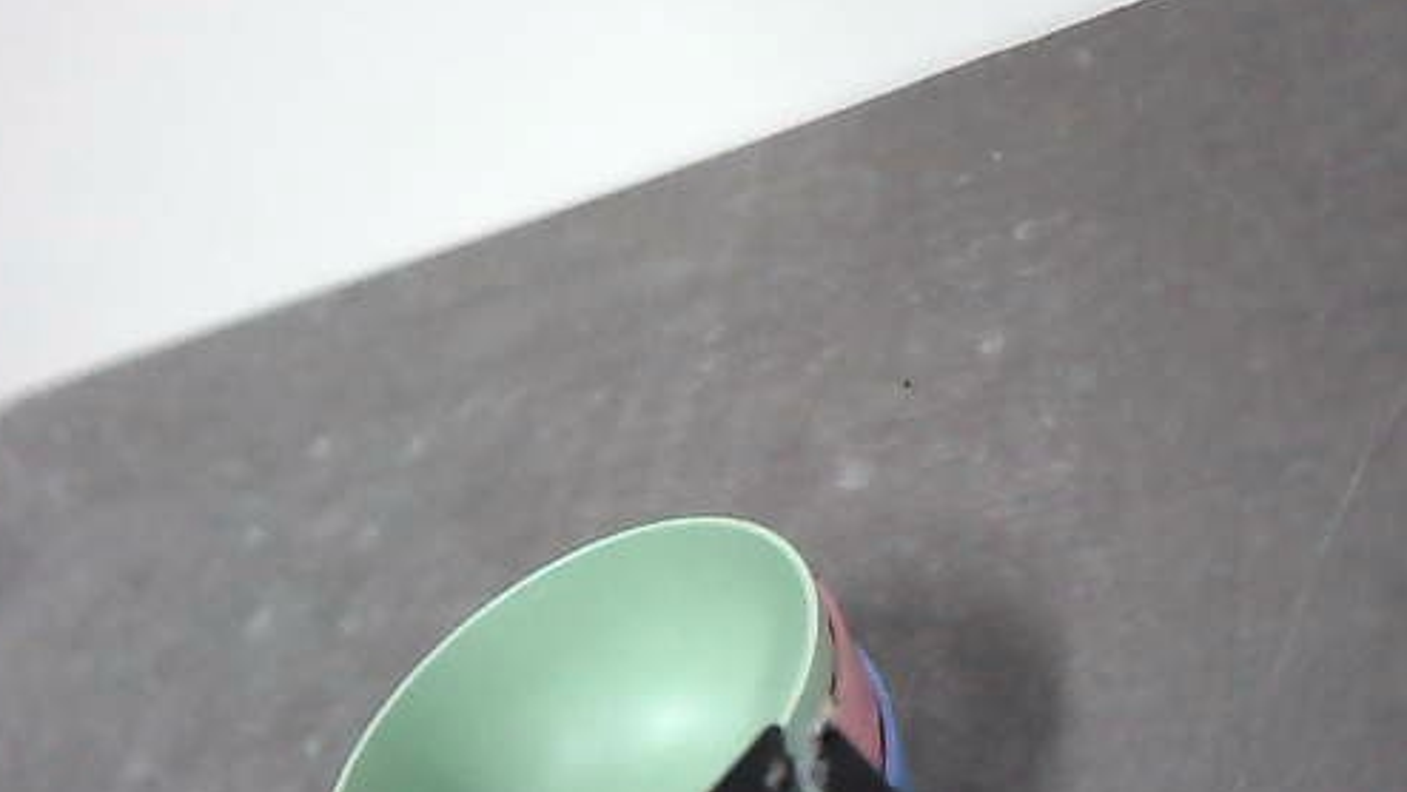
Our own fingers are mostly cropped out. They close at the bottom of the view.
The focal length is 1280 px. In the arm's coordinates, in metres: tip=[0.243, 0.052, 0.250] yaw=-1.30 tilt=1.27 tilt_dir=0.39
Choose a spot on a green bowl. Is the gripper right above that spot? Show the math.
Green bowl: at (568, 742)
Where the gripper would land: below the image
Error right in the image ≈ -0.134 m
Error up in the image ≈ 0.168 m
Image right, in the arm's axes = (cos(yaw), sin(yaw)) = (cos(-1.30), sin(-1.30)) = (0.267, -0.964)
Image up, in the arm's axes = (-sin(yaw), cos(yaw)) = (0.964, 0.267)
Move = error right × image right + error up × image up = -0.134 × (0.267, -0.964) + 0.168 × (0.964, 0.267) = (0.126, 0.174) m
Target = tip + move = (0.243, 0.052) + (0.126, 0.174) = (0.369, 0.226) m
Distance to move = √(0.126² + 0.174²) = 0.215 m
Lined up (within 0.02 m)? 0.215 ≥ 0.02, so no
